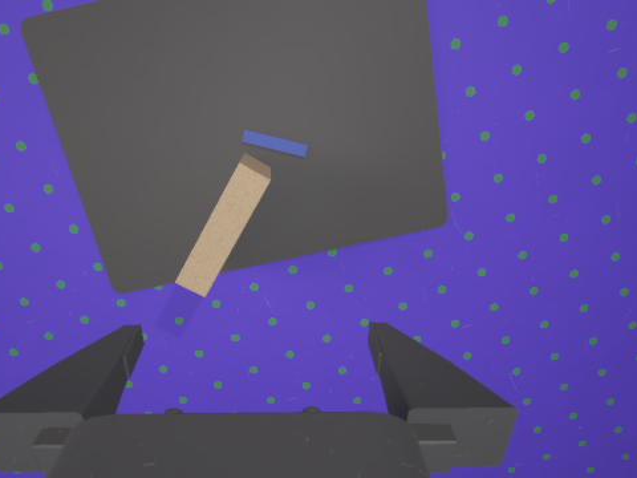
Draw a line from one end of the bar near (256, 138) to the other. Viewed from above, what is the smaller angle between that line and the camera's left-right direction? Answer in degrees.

15°.

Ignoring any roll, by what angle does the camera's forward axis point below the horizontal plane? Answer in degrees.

72°.

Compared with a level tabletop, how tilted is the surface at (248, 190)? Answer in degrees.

0°.

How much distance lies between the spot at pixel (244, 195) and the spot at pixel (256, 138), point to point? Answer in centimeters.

9.3 centimetres.

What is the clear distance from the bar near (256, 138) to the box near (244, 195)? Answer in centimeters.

1.0 centimetres.

